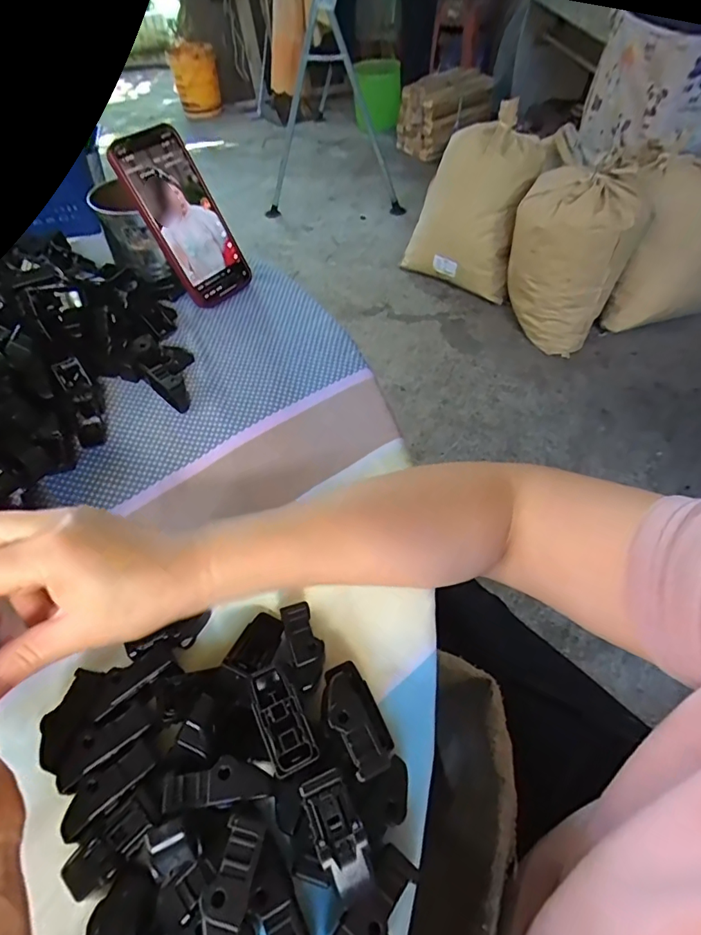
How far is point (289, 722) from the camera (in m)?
0.24
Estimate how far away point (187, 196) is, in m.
0.49
